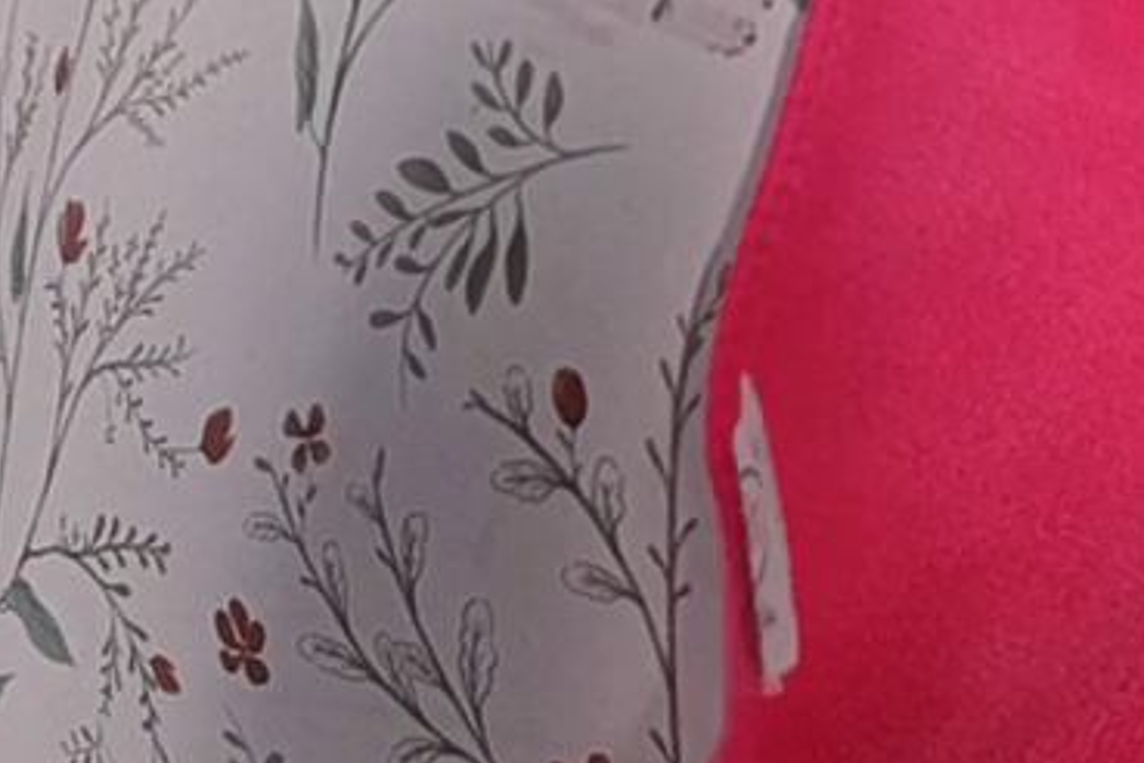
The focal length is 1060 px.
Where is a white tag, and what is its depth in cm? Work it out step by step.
Pixel: (773, 584)
Endpoints: (745, 379), (784, 678)
Size in the image = √((784 - 745)² + (678 - 379)²) = 302 px
Physical size ≈ 3.7 cm
Depth = focal length × physical size / size in the image = 1060 × 3.7 / 302 = 13.0 cm
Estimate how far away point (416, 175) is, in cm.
16.1
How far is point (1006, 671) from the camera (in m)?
0.11
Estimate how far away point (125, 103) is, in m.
0.21
